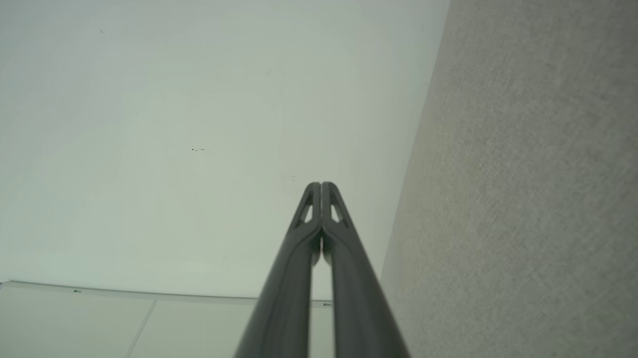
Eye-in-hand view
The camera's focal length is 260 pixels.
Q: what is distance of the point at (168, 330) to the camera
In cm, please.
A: 77.6cm
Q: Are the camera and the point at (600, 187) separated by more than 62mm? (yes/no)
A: yes
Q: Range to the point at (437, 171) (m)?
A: 0.306m
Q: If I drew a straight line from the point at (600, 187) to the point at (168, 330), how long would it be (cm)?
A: 101.9cm
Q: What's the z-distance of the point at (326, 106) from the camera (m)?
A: 0.575m
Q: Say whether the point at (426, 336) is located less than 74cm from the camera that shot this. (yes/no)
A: yes
